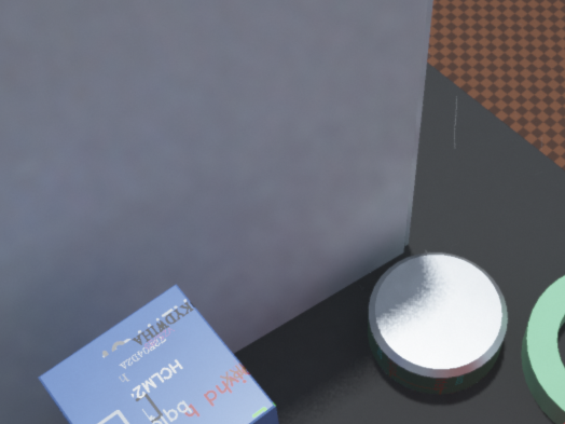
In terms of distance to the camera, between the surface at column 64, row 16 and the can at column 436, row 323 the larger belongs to the can at column 436, row 323.
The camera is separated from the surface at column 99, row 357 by 44cm.
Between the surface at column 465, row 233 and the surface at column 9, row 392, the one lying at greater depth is the surface at column 465, row 233.
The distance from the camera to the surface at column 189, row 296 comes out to 57cm.
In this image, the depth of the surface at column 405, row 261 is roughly 64cm.
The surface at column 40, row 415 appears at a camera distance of 57cm.
